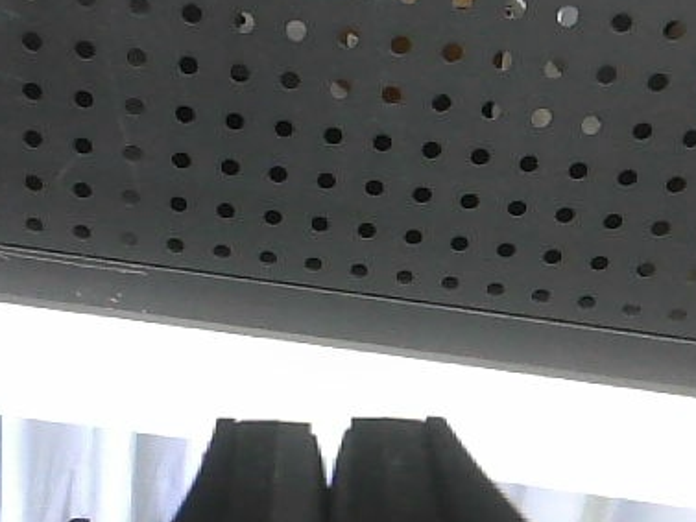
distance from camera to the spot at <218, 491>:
96 mm
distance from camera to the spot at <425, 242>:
309 mm
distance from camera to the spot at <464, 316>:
323 mm
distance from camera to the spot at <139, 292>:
320 mm
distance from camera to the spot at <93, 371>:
317 mm
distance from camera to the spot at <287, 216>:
305 mm
